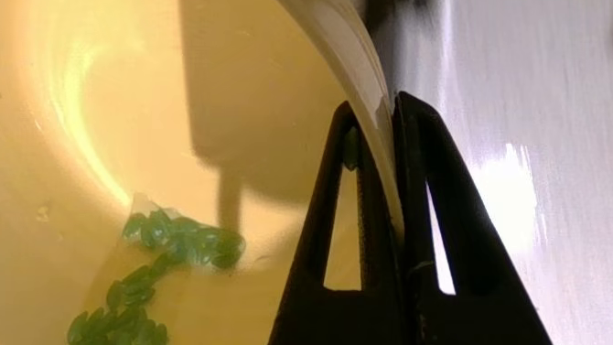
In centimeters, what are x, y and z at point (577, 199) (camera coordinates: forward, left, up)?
(38.5, -18.1, -1.8)

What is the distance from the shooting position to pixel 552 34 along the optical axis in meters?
0.36

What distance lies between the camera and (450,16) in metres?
0.38

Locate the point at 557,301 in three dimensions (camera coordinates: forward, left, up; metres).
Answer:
(0.407, -0.175, -0.089)

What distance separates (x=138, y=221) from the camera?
195 millimetres

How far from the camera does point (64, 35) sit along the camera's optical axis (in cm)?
17.4

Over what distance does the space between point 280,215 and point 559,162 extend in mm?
269

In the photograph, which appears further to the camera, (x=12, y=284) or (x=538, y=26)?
(x=538, y=26)

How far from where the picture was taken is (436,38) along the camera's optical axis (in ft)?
1.26

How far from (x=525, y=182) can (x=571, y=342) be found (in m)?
0.12

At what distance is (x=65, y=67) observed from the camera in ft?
0.59

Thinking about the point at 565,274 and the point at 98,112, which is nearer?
the point at 98,112

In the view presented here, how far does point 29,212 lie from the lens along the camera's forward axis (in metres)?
0.19

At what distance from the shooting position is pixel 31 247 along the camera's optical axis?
7.31 inches

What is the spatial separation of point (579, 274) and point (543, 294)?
0.092ft

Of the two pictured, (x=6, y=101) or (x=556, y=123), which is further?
(x=556, y=123)

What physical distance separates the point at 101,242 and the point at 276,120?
0.07 m

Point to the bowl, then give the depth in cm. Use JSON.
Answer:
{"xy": [16, 81], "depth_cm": 17.7}
